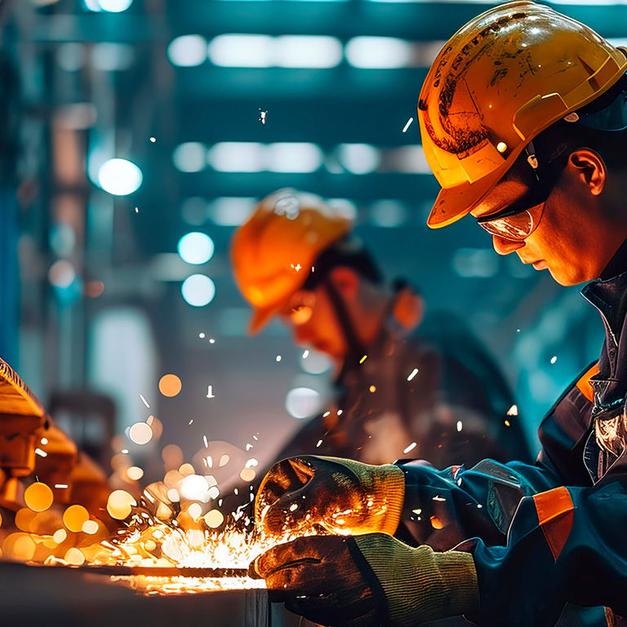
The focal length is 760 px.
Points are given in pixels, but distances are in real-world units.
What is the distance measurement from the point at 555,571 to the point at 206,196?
26.9 feet

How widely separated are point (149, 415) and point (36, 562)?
7.24 meters

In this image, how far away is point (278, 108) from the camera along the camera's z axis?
7.94m

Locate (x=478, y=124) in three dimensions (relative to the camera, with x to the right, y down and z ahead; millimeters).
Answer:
(346, -397, 1594)

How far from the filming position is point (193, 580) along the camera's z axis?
1205mm

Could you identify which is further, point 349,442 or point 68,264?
point 68,264

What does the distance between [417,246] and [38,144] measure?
465cm

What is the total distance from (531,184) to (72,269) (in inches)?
279

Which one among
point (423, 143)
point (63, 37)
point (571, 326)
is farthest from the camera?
point (571, 326)

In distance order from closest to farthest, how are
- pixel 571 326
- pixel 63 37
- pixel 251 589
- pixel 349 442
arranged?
pixel 251 589 < pixel 349 442 < pixel 63 37 < pixel 571 326

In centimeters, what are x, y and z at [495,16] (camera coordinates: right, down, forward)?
(40, -66, 168)

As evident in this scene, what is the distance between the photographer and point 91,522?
3186 mm

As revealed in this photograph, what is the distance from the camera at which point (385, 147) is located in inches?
313

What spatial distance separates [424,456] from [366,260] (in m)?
1.28

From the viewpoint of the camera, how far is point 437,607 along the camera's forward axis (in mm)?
1198

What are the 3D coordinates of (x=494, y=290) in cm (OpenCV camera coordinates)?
(239, -31, 1004)

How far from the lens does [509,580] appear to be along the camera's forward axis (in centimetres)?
121

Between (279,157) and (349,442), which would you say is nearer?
(349,442)

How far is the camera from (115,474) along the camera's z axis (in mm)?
6492

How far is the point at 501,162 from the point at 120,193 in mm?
6941

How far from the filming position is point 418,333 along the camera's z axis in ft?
12.6

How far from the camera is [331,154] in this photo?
8.14m

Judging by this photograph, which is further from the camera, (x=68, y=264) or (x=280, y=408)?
(x=280, y=408)
